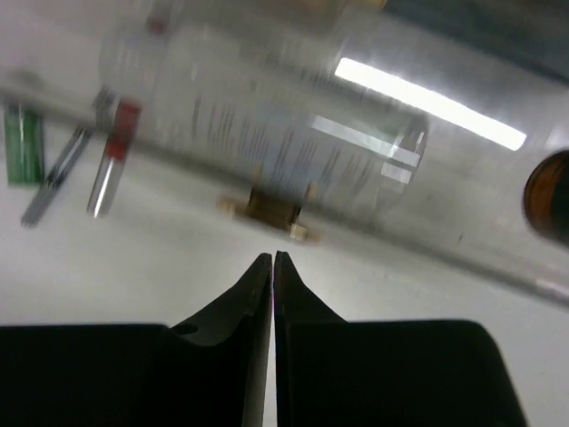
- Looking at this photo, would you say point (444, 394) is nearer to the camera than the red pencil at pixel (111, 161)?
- yes
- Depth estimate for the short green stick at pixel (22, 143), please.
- 0.229 m
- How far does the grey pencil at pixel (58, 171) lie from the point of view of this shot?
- 0.242 m
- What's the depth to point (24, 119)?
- 0.228 m
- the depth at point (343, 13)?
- 0.228 m
